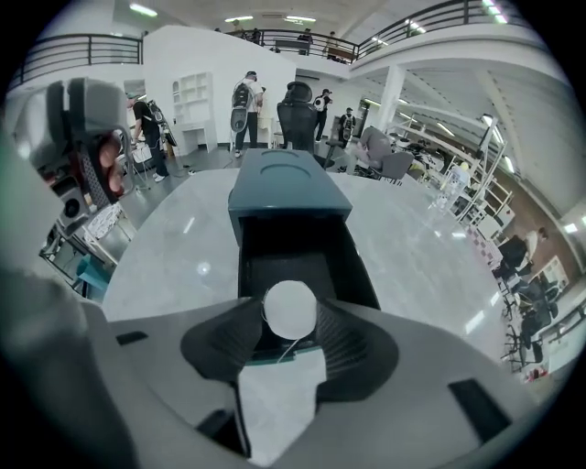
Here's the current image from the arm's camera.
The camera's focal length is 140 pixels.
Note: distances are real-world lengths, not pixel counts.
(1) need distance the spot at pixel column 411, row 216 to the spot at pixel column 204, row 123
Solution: 3.89 m
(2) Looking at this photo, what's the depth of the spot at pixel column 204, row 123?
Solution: 2.32 m
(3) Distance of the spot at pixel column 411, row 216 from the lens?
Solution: 0.38 m
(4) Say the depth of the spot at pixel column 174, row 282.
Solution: 0.17 m
